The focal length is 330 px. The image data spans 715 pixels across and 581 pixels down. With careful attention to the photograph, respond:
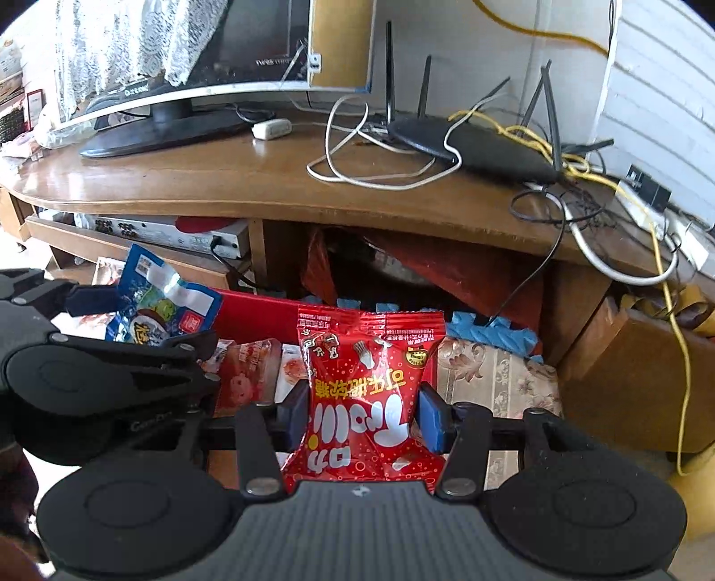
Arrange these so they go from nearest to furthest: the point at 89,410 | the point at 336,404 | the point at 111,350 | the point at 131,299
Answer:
the point at 89,410 → the point at 111,350 → the point at 336,404 → the point at 131,299

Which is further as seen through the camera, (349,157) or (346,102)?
(346,102)

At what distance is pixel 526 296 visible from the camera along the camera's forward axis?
1.434ft

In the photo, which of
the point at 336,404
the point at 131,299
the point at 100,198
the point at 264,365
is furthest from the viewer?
the point at 100,198

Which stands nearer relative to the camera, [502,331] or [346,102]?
[502,331]

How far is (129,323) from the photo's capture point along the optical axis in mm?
163

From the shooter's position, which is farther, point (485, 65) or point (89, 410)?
point (485, 65)

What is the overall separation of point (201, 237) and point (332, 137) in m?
0.236

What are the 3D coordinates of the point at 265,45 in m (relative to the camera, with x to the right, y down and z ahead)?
(-0.137, -0.381, 0.351)

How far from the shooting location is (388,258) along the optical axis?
425mm

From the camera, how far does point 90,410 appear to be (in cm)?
6.5

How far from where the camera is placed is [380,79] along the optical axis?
0.513m

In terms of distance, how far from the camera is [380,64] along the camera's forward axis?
1.539 ft

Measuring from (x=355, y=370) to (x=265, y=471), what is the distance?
0.262 ft

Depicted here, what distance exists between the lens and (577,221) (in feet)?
0.869

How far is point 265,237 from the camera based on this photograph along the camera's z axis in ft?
1.142

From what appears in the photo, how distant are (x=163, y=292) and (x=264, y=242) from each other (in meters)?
0.195

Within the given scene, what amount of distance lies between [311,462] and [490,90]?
0.635m

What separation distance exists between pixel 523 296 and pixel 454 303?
0.125m

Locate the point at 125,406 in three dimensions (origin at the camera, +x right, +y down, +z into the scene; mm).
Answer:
(-66, 27, 74)

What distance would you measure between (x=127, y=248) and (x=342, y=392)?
1.286ft

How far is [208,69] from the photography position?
38.4 cm

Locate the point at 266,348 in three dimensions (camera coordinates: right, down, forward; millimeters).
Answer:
(-83, 34, 286)
